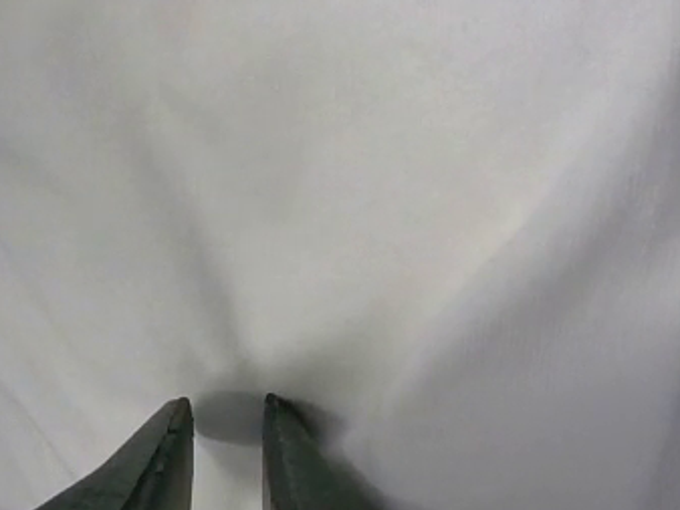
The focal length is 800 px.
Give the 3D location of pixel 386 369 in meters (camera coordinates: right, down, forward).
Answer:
(0.007, 0.018, 0.126)

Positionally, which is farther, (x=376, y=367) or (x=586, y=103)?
(x=376, y=367)

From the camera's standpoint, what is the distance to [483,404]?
0.115 m

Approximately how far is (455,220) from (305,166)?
2.6cm

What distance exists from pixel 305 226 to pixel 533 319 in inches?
1.60

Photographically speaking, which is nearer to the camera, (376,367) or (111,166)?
(376,367)

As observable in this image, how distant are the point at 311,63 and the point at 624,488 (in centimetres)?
7.4

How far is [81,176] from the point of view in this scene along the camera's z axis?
15.7cm

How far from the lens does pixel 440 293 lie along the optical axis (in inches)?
4.61

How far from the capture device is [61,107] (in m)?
0.154

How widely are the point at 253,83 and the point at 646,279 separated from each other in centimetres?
6.5

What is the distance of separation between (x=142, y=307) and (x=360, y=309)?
2.14 inches

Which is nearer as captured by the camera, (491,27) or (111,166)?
(491,27)

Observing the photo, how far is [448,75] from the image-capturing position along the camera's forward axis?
0.356 ft

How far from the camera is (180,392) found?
161 millimetres

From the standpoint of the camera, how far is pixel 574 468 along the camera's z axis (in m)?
0.110

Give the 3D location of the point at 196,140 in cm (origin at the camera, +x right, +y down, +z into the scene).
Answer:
(-2.5, -2.0, 13.7)

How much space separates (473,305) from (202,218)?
0.054 metres

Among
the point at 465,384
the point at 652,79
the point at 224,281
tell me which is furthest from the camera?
the point at 224,281

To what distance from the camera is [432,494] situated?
0.126 metres

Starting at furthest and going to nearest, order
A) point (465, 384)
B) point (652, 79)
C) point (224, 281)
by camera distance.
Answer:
point (224, 281)
point (465, 384)
point (652, 79)

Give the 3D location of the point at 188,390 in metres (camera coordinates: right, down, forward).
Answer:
(-0.031, 0.028, 0.160)

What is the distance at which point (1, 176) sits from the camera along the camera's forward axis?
17.4cm
